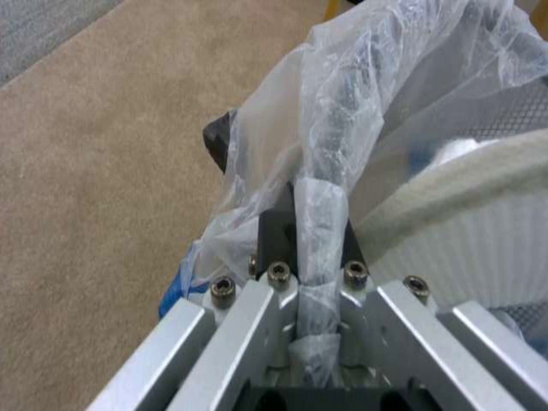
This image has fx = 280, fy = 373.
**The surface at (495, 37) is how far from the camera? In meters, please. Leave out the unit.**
0.141

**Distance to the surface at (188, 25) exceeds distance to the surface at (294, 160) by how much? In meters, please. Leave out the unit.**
0.621

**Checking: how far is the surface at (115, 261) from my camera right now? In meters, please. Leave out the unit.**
0.397

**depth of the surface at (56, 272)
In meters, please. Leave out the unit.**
0.371

